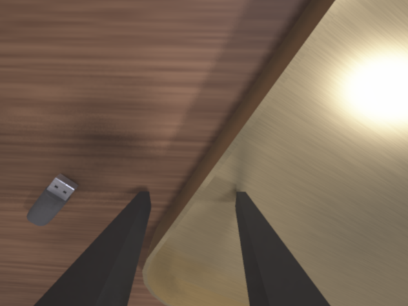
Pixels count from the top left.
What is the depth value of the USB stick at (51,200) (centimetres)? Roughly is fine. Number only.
12
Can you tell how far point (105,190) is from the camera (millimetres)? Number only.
130
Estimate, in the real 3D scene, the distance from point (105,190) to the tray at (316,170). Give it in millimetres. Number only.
121
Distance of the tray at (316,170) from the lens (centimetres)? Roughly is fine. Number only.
11
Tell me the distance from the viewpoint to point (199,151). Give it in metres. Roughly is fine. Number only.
0.11
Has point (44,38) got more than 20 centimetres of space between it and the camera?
No
